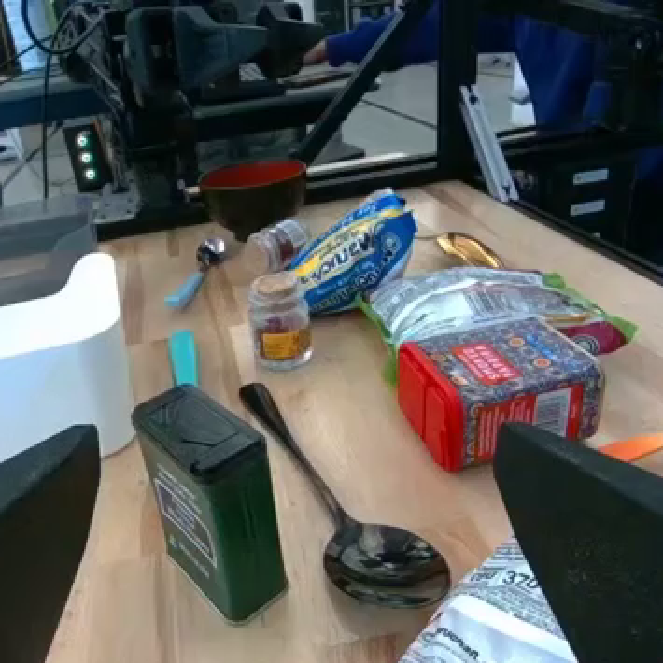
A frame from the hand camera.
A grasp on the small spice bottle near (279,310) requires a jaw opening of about 4.0 centimetres.
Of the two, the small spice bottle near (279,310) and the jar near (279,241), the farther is the jar.
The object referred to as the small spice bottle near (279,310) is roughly 6.5 centimetres long.
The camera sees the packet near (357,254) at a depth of 44.1 centimetres.
